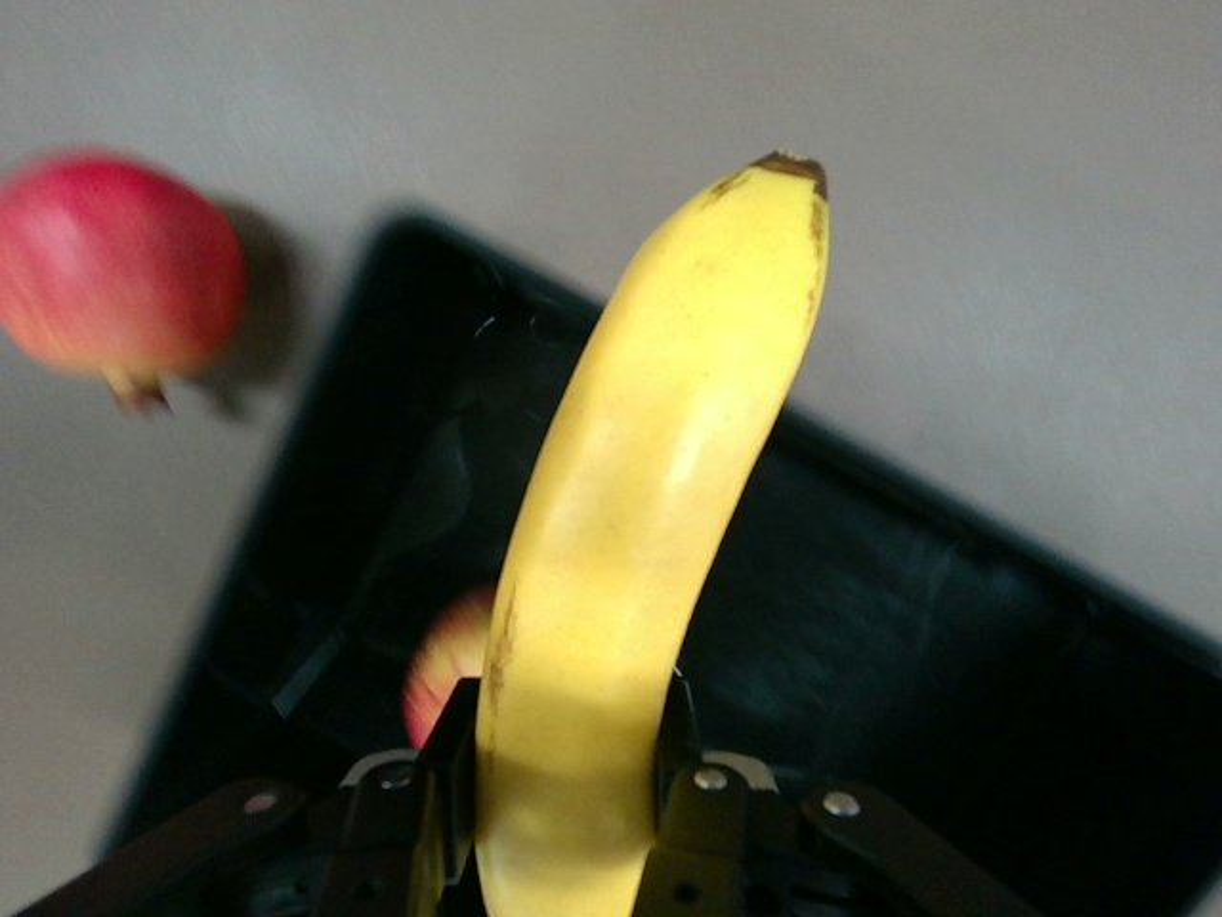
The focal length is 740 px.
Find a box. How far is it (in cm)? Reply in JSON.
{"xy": [917, 650], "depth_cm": 32.2}
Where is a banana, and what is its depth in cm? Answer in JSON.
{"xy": [631, 533], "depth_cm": 11.7}
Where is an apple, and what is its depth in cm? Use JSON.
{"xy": [443, 658], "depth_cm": 26.2}
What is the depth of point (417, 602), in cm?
32.3
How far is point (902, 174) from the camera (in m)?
0.283
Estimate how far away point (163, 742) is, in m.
0.251
